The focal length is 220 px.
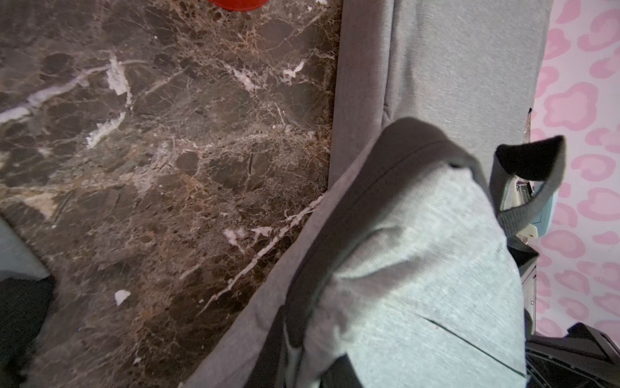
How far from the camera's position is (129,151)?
149 mm

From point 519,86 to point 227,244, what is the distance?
366mm

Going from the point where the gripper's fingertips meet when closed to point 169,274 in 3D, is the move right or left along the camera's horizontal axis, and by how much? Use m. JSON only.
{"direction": "left", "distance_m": 0.105}

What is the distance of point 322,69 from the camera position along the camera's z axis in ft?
0.688

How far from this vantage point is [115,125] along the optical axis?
14.4cm

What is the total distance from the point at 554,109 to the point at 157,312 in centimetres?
79.8

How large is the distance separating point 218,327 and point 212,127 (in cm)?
16.2

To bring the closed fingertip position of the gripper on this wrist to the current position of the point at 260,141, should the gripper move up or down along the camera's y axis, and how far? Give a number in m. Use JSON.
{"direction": "up", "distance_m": 0.093}

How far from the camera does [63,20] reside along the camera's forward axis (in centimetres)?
12.7

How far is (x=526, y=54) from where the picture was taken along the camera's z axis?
254 millimetres

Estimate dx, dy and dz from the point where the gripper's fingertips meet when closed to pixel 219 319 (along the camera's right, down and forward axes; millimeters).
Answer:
(-75, 54, 98)

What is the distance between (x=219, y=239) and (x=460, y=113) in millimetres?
255

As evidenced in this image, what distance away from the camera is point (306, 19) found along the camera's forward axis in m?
0.196

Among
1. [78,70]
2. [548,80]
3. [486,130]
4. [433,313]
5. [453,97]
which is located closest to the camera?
[433,313]

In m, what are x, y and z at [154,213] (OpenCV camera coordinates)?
(-0.110, 0.014, 0.160)

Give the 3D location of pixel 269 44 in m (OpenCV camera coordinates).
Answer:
(-0.028, -0.118, 0.184)

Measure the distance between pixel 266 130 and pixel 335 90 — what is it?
0.084 m

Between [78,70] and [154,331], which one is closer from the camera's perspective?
[78,70]

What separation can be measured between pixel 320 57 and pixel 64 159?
207 mm

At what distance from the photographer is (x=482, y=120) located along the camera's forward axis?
233 mm

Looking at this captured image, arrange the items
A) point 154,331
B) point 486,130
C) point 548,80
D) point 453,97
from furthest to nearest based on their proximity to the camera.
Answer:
point 548,80 > point 486,130 > point 453,97 > point 154,331

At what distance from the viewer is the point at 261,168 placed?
0.194m

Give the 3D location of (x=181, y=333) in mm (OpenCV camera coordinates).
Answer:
(-101, 108, 180)

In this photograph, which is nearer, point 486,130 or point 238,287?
point 238,287

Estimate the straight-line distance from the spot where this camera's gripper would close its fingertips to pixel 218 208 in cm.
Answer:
11.8

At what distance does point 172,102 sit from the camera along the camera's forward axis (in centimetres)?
15.7

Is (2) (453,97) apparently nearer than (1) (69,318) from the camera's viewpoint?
No
